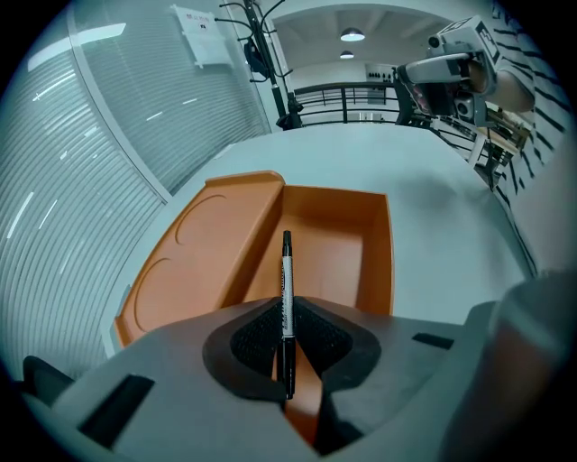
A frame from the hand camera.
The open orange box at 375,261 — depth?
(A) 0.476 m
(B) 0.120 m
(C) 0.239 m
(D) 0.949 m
B
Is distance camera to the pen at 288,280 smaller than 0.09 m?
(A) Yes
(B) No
B
